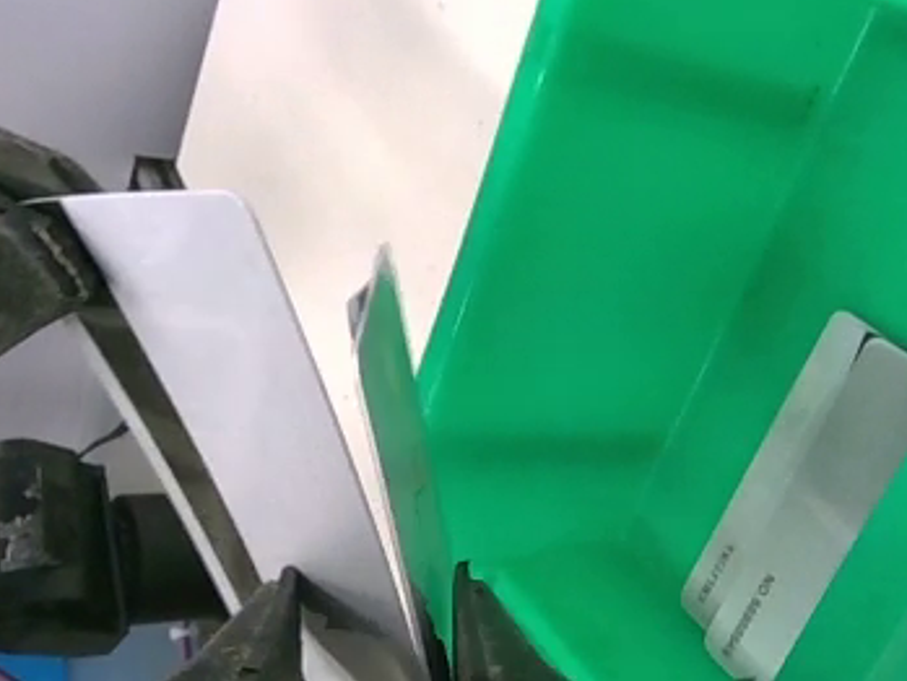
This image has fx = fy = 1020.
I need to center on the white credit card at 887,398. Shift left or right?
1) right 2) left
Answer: 1
